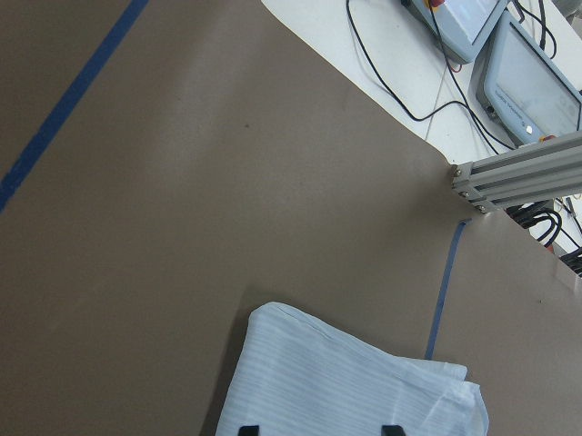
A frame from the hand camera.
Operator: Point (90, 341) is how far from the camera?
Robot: The depth is 277 mm.
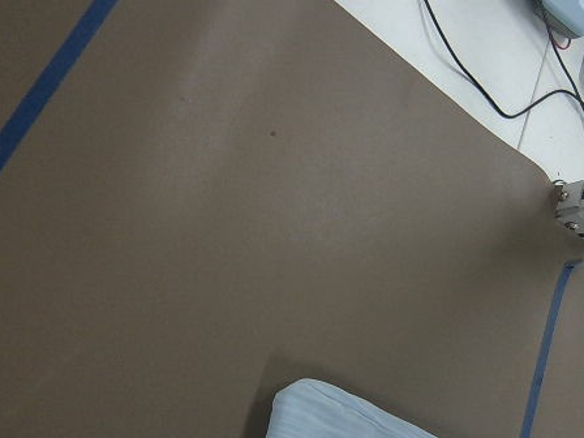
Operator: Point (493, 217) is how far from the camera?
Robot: The depth is 469 mm.
